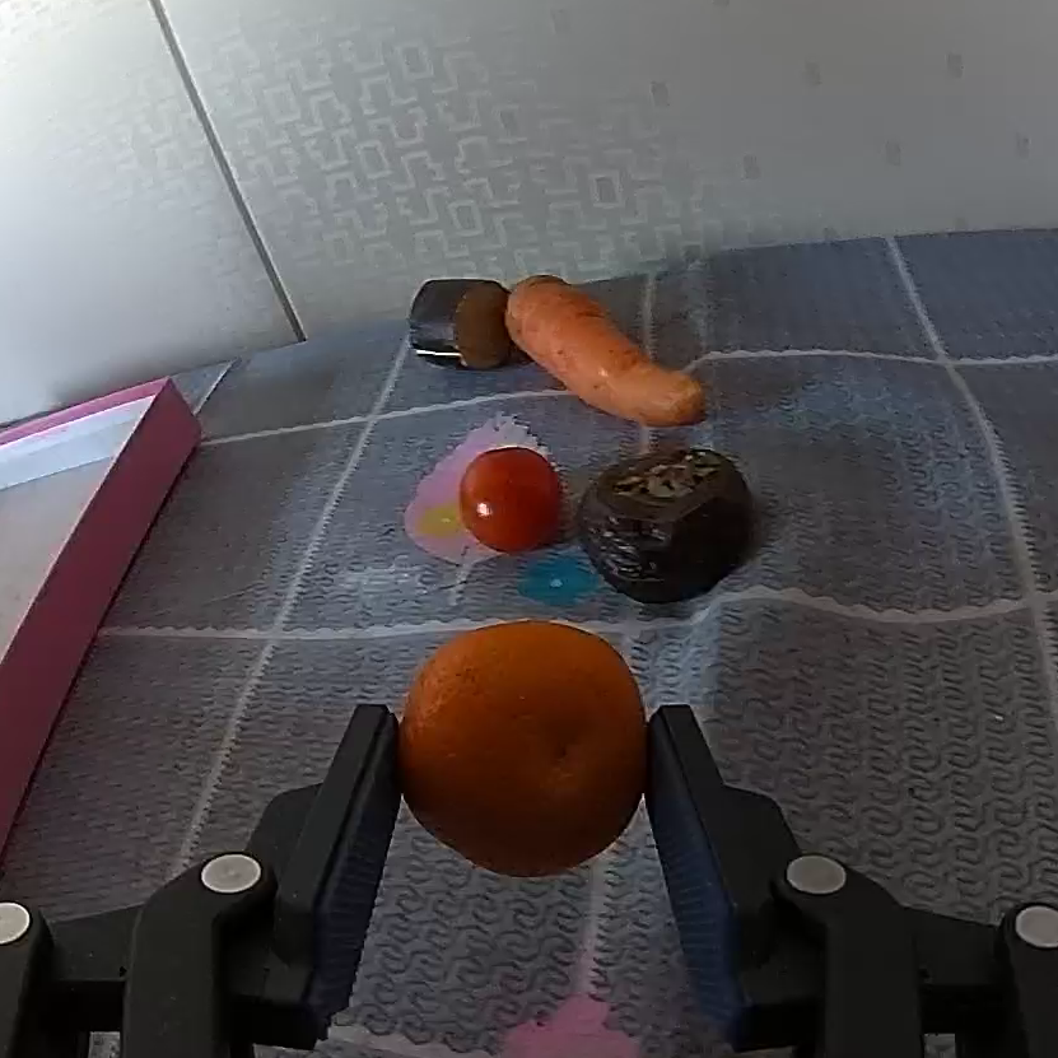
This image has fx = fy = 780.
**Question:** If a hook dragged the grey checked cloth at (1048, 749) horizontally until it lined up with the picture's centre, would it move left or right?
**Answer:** Left.

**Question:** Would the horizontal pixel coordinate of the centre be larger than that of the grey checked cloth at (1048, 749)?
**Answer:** No.

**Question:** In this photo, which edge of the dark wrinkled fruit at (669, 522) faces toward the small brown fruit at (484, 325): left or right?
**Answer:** Left.

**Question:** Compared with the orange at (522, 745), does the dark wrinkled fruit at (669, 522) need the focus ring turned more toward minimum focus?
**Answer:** No.

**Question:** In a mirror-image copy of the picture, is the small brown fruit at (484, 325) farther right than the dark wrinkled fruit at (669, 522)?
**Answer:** Yes.

